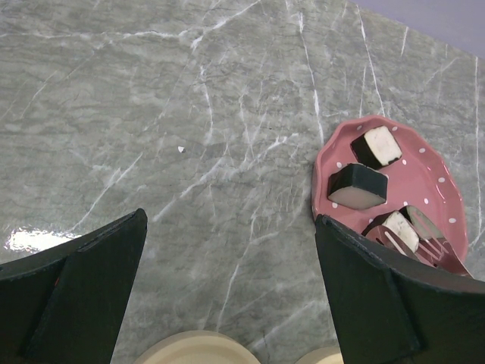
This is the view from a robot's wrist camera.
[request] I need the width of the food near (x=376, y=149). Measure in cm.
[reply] roughly 4.4 centimeters
